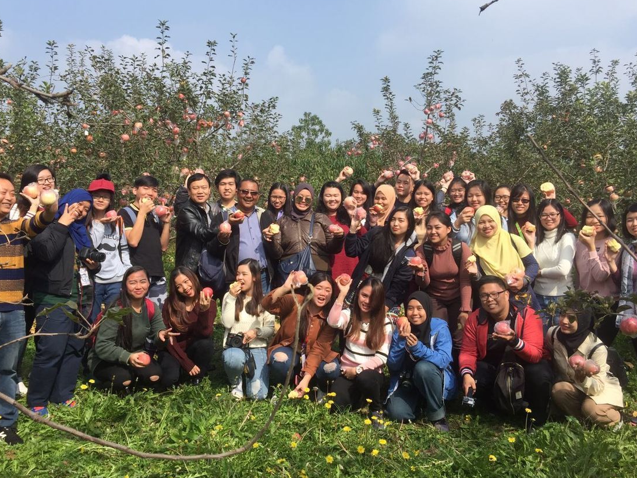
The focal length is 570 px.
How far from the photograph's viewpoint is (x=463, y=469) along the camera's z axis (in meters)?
3.20

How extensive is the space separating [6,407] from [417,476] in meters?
2.55

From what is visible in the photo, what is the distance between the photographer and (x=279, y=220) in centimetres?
477

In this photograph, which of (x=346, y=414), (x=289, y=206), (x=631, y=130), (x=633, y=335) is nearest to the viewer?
(x=633, y=335)

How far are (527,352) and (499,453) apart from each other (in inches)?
31.1

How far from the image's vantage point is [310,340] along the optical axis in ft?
14.0

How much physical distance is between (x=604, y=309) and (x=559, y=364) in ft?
7.30

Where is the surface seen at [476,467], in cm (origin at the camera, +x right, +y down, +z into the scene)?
(87, 127, 316)

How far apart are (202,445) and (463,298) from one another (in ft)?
7.35

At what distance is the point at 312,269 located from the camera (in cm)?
462

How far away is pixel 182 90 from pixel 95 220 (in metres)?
3.04

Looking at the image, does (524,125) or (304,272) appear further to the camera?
(524,125)

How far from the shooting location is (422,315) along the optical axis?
13.3ft

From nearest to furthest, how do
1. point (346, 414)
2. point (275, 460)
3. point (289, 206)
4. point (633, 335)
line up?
point (633, 335)
point (275, 460)
point (346, 414)
point (289, 206)

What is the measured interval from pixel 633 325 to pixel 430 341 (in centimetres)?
173

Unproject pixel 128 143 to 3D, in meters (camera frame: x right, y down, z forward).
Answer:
(-2.11, -1.06, 6.24)

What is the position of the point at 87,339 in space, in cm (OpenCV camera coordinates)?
(-183, 80, 441)

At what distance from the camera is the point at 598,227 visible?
4538 millimetres

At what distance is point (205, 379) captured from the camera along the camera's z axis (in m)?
4.34

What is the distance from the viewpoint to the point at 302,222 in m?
4.69

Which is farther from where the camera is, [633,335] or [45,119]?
[45,119]

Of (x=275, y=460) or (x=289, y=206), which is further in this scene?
(x=289, y=206)

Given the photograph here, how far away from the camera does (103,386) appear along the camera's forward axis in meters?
4.20
